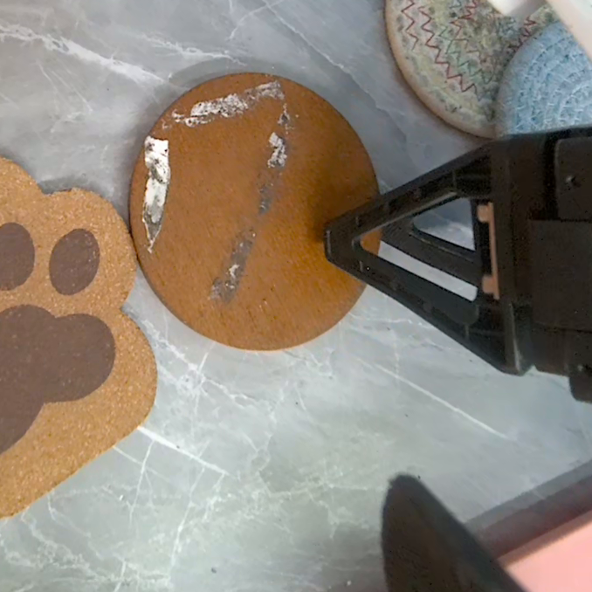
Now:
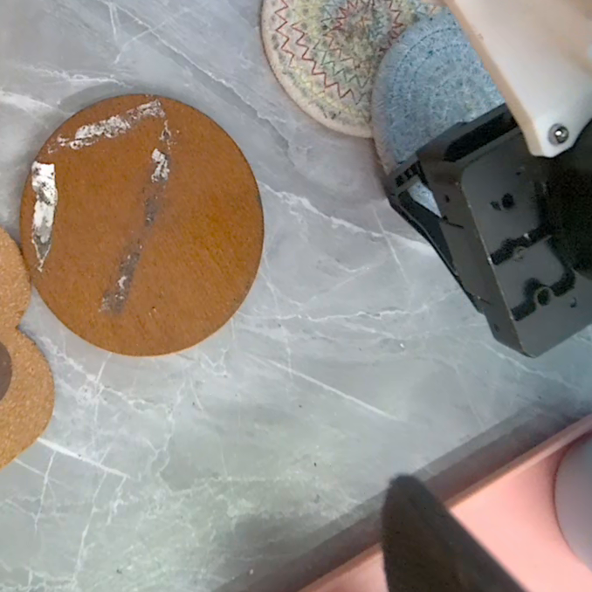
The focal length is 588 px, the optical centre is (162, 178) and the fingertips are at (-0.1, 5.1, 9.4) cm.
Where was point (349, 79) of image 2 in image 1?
[473, 73]
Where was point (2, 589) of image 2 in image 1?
[94, 578]
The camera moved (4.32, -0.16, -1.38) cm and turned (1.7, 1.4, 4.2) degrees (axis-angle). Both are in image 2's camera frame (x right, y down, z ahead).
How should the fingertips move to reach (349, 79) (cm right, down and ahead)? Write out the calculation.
In image 1: (473, 73)
Lens distortion: small
Without the rotation = (473, 73) rotated by (-1.7, -1.4, -4.2) degrees = (446, 71)
Parallax in x = 446 - 349 = 97 px
Pixels from centre = 446 - 162 = 284 px
Depth = (focal length * move right - pixels from centre * move ahead) / parallax = (588 * 4.32 - 284 * (-1.38)) / 97 = (2540.16 - (-391.92)) / 97 = 2932.08 / 97 = 30.2 cm
Right of the camera ≈ 9.6 cm
Down from the camera ≈ -4.7 cm
Offset = (right, down, depth) - fingertips = (9.6, -4.7, 30.2) - (-0.1, 5.1, 9.4) = (9.7, -9.8, 20.8) cm
Between the fingers? no
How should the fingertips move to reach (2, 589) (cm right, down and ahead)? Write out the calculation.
In image 1: (94, 578)
Lens distortion: small
Without the rotation = (94, 578) rotated by (-1.7, -1.4, -4.2) degrees = (109, 610)
Parallax in x = 109 - 2 = 107 px
Pixels from centre = 109 - 162 = -53 px
Depth = (focal length * move right - pixels from centre * move ahead) / parallax = (588 * 4.32 - (-53) * (-1.38)) / 107 = (2540.16 - 73.14) / 107 = 2467.02 / 107 = 23.1 cm
Right of the camera ≈ -6.3 cm
Down from the camera ≈ 15.1 cm
Offset = (right, down, depth) - fingertips = (-6.3, 15.1, 23.1) - (-0.1, 5.1, 9.4) = (-6.2, 10.0, 13.7) cm
Between the fingers? no
